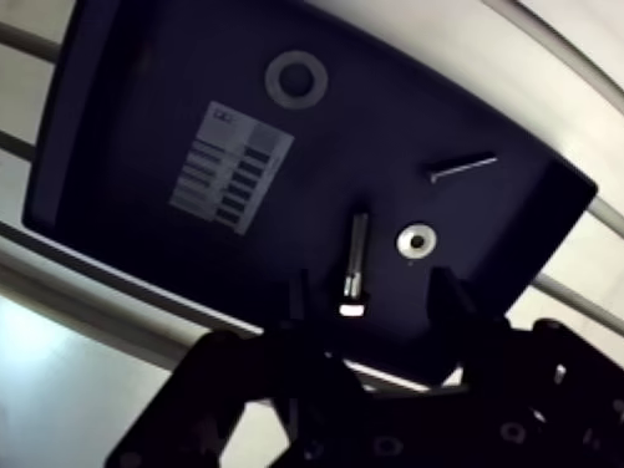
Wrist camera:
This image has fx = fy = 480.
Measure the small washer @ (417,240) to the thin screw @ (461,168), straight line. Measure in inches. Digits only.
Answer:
1.5
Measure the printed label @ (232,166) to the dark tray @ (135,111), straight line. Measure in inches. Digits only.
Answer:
1.8
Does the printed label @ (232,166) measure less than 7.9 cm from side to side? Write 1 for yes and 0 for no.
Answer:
1
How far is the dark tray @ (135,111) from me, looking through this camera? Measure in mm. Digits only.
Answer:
181
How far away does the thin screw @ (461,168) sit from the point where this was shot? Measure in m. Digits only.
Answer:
0.186
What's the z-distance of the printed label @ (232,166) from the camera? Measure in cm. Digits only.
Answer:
19.2
